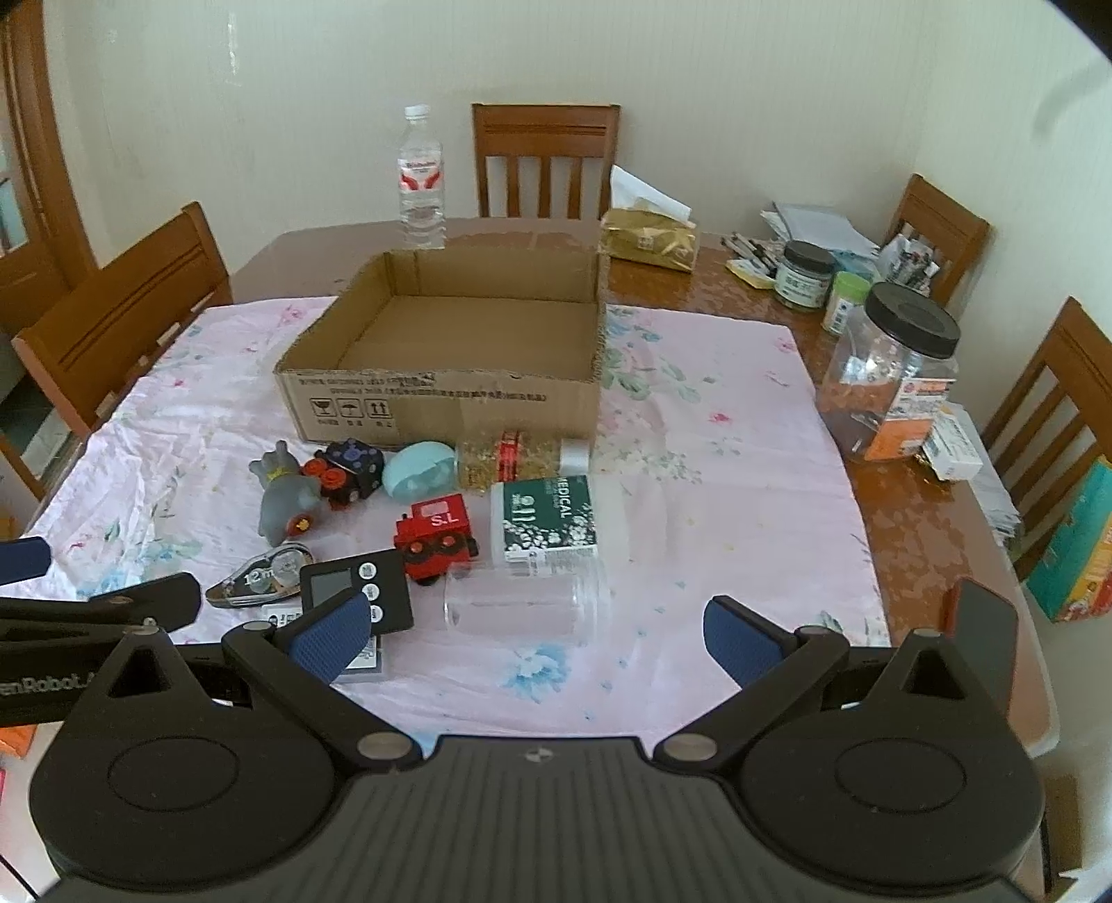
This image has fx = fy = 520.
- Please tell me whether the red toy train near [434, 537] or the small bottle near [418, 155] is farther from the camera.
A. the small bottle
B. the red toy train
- A
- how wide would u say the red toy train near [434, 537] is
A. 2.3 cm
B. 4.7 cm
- B
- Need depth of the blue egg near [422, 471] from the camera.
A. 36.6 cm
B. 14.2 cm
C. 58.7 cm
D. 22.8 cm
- A
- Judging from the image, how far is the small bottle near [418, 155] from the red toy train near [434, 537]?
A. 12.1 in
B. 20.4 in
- B
